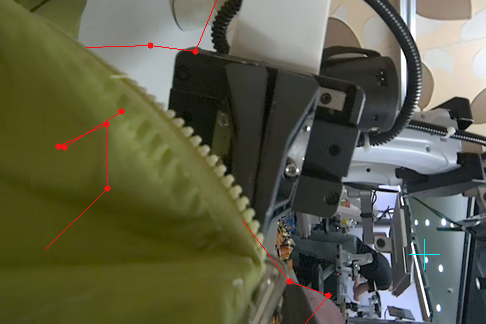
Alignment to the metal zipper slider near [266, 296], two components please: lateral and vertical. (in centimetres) right: 0.3; up: 1.1
